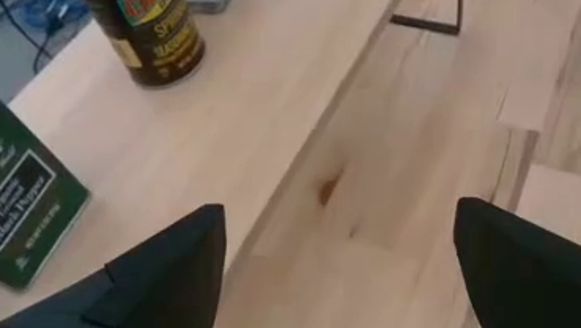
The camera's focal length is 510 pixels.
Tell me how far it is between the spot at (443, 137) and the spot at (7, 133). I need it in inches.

~12 in

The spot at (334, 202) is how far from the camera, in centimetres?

~40 cm

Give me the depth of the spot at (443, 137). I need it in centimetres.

~42 cm

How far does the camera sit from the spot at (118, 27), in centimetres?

~26 cm

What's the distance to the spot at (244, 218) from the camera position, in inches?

~9 in

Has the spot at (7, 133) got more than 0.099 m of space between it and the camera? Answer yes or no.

yes

